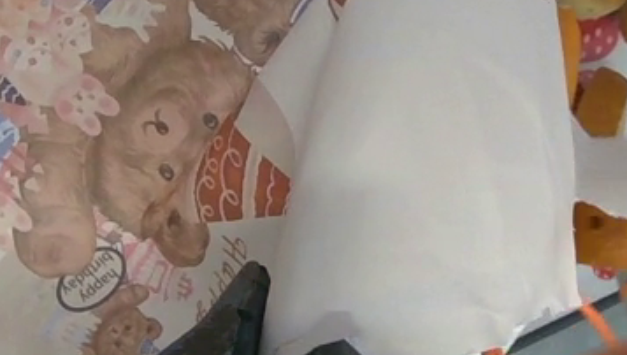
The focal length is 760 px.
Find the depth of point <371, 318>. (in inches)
5.0 in
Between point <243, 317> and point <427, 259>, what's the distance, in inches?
1.5 in
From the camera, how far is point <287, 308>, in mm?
119 mm
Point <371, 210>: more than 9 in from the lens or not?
no
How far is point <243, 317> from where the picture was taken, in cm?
11.2 cm
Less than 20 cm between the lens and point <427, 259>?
yes
